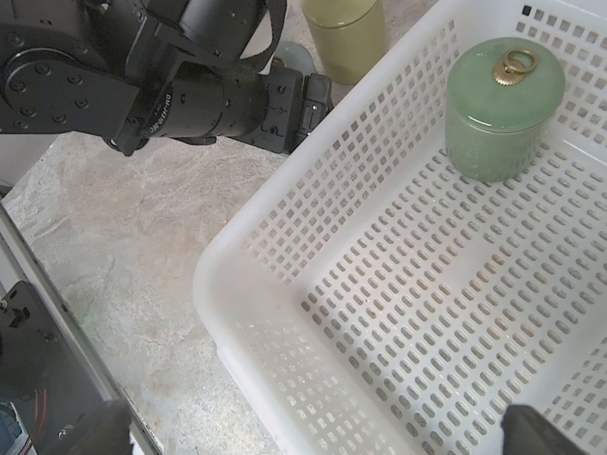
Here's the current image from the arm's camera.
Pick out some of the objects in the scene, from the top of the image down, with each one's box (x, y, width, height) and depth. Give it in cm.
1. green jar with lid: [446, 37, 119, 146], 28.3 cm
2. small gold object: [492, 48, 46, 38], 28.1 cm

